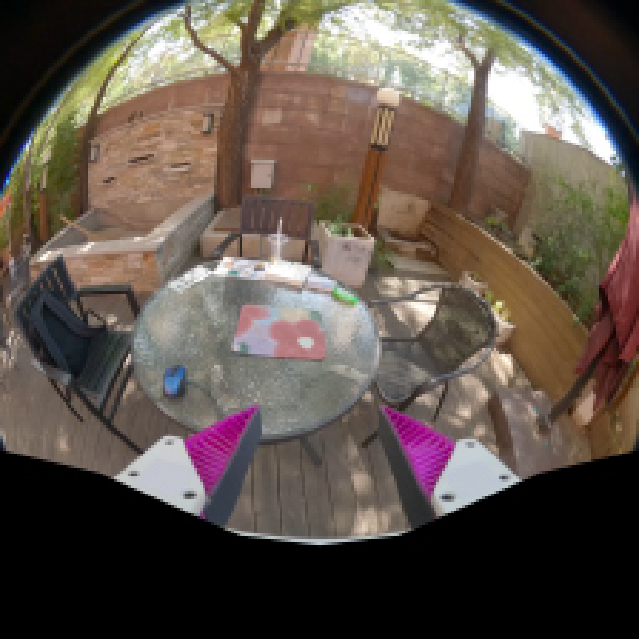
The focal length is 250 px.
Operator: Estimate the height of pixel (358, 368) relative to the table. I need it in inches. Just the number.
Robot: 0.0
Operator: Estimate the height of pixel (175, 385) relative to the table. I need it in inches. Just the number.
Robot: 1.4
